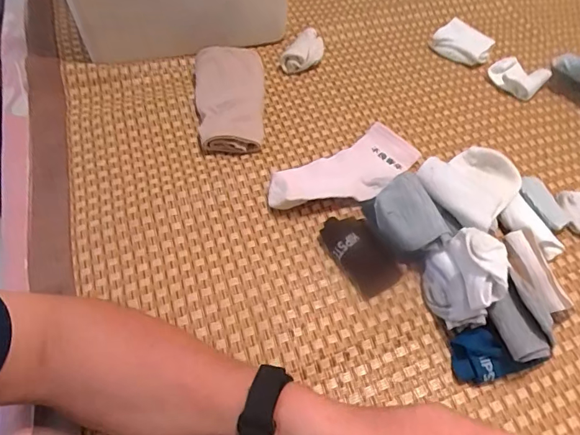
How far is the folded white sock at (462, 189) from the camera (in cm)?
50.1
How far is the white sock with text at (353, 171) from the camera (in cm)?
52.8
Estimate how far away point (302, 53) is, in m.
0.651
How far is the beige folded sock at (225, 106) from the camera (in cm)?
58.6
